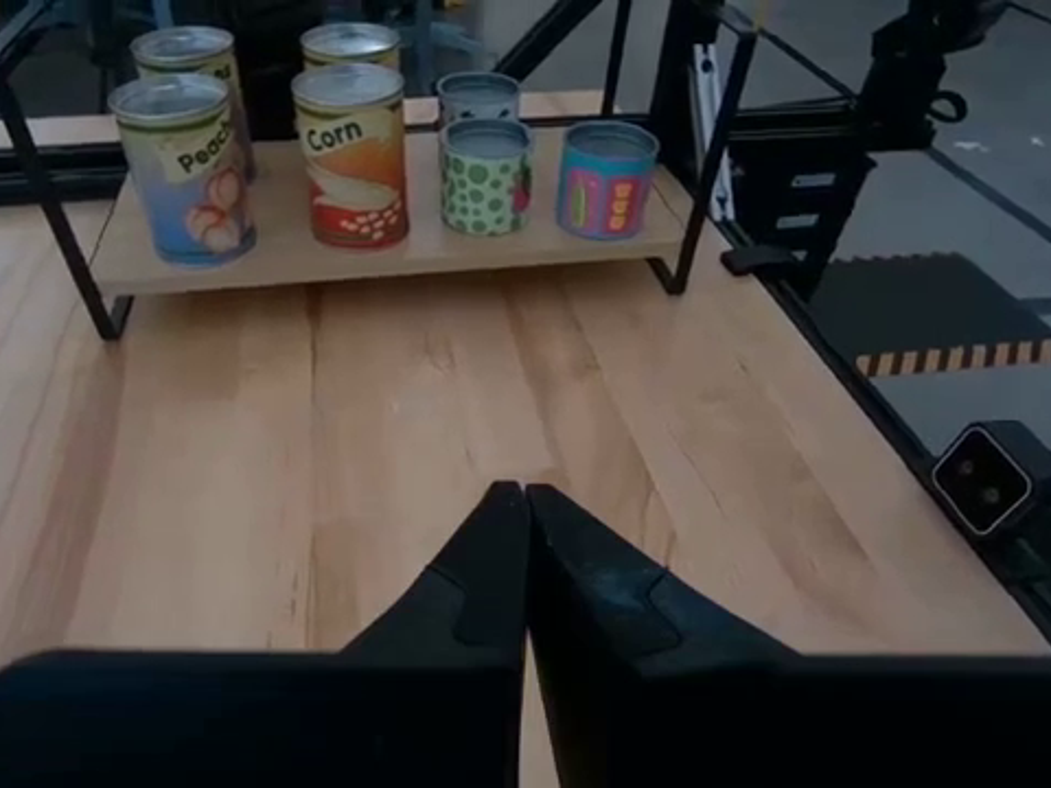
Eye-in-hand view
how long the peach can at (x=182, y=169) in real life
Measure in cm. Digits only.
11.5
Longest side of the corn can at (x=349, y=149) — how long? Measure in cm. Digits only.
11.2
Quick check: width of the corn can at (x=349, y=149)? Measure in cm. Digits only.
6.3
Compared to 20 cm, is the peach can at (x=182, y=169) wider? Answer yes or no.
No
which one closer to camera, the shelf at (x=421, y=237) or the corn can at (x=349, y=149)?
corn can
